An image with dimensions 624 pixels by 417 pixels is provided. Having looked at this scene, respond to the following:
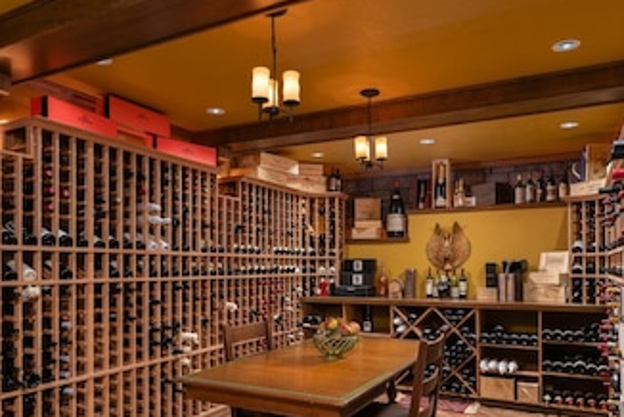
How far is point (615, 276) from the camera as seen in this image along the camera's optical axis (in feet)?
11.3

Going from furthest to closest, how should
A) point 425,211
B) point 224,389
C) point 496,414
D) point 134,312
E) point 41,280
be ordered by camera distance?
point 425,211
point 496,414
point 134,312
point 41,280
point 224,389

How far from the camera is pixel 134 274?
155 inches

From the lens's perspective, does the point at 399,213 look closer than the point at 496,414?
No

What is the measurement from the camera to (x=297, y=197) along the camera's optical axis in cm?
629

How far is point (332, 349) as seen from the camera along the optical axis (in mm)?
3147

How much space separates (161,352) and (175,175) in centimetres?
152

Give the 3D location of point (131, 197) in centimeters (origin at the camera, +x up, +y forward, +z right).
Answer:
(6, 396, -141)

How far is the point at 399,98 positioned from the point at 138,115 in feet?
7.34

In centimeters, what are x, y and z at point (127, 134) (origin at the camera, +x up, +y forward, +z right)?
(60, 441, -158)

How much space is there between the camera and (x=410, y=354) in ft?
10.9

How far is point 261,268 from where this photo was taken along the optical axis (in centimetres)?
552

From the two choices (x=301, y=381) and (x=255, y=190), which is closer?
(x=301, y=381)

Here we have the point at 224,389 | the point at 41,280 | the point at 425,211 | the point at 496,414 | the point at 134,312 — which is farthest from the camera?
the point at 425,211

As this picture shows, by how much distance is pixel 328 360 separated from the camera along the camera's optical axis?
313 cm

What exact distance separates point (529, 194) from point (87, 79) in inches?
185

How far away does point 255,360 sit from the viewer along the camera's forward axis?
10.2 feet

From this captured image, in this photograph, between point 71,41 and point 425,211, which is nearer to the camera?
point 71,41

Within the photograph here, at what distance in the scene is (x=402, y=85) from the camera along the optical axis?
13.4 ft

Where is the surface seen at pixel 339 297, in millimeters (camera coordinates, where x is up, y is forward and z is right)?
(-1118, 6140, 335)

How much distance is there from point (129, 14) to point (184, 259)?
2375mm

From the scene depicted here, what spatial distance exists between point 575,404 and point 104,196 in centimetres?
464

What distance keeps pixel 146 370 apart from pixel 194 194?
5.23 ft
